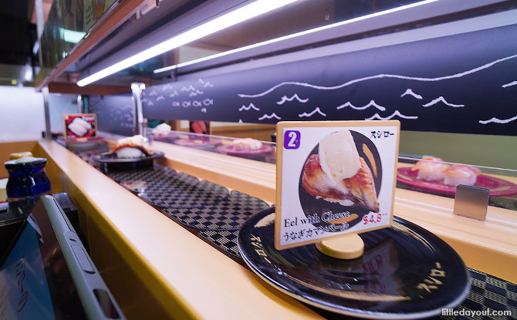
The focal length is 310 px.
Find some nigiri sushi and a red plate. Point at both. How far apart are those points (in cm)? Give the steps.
Nigiri sushi: pixel (461, 175), depth ≈ 42.7 cm
Red plate: pixel (235, 151), depth ≈ 76.0 cm
Offset across the image ≈ 33.2 cm
Depth offset = 76.0 - 42.7 = 33.3 cm
Straight-line distance = √(offset across the image² + depth offset²) = √(33.2² + 33.3²) = 47.0 cm
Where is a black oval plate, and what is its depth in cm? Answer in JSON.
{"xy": [125, 163], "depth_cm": 69.2}
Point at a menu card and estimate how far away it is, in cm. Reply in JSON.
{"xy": [333, 179], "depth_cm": 28.6}
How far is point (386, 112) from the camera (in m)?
0.516
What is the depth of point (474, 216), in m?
0.374
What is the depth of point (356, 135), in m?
0.290
